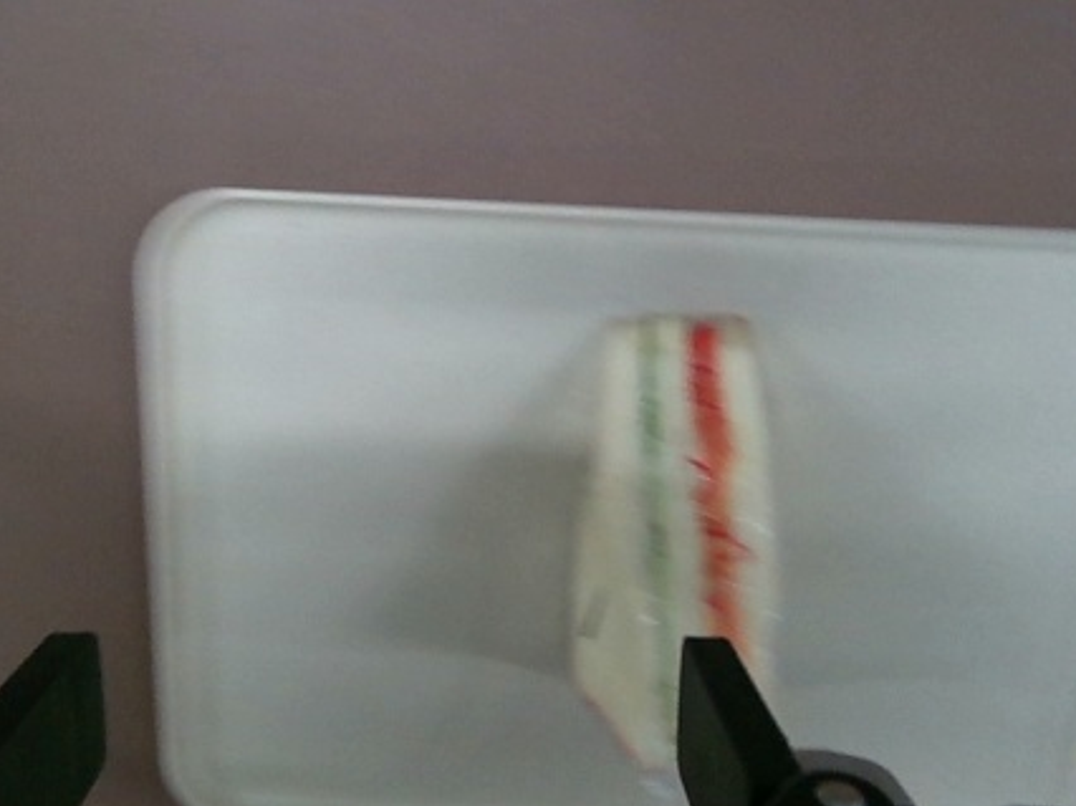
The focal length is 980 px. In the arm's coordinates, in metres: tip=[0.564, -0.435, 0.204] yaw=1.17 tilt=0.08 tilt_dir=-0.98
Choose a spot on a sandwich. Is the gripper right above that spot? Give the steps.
Sandwich: pixel (678, 534)
Where the gripper would land: (459, 352)
Gap right in the picture ≈ 0.071 m
Gap up in the picture ≈ -0.045 m
Picture right, in the arm's axes = (cos(yaw), sin(yaw)) = (cos(1.17), sin(1.17)) = (0.390, 0.921)
Picture up, in the arm's axes = (-sin(yaw), cos(yaw)) = (-0.921, 0.390)
Move = gap right · picture right + gap up · picture up = 0.071 · (0.390, 0.921) + (-0.045) · (-0.921, 0.390) = (0.069, 0.048) m
Goal = tip + move = (0.564, -0.435) + (0.069, 0.048) = (0.633, -0.387) m
Length of the move = √(0.069² + 0.048²) = 0.084 m
Lined up (within 0.02 m)? 0.084 ≥ 0.02, so no
